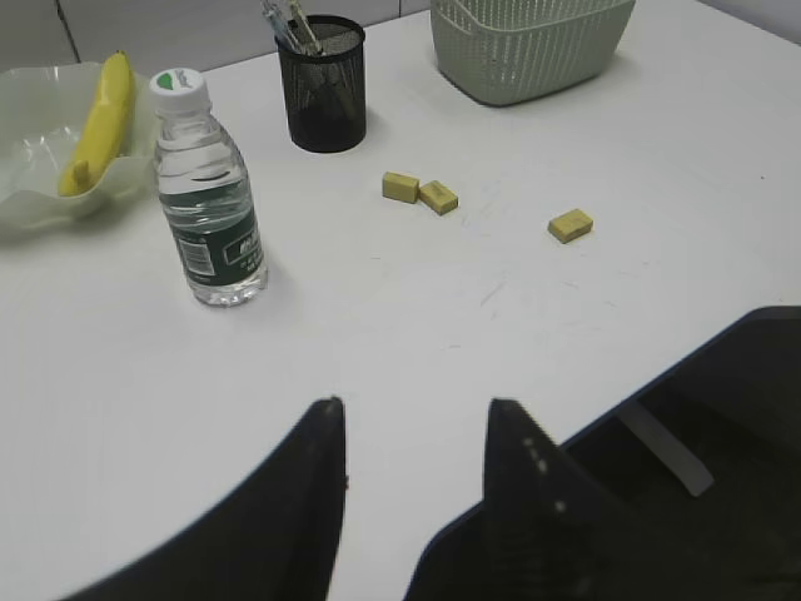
Question: If the yellow-tan eraser block at column 573, row 224 is the target, is a rightward correction in the camera view the wrong move? Answer in JSON.
Answer: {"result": "no"}

Question: If someone at the camera is told to take the rightmost of the two, which do they pick, the yellow-tan eraser block at column 573, row 224 or the bottle at column 204, row 184? Answer in JSON.
Answer: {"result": "the yellow-tan eraser block"}

Question: Which way, right or left, should you tell someone standing in front of the camera and facing it to turn so the bottle at column 204, row 184 is straight ahead? Answer in JSON.
Answer: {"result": "right"}

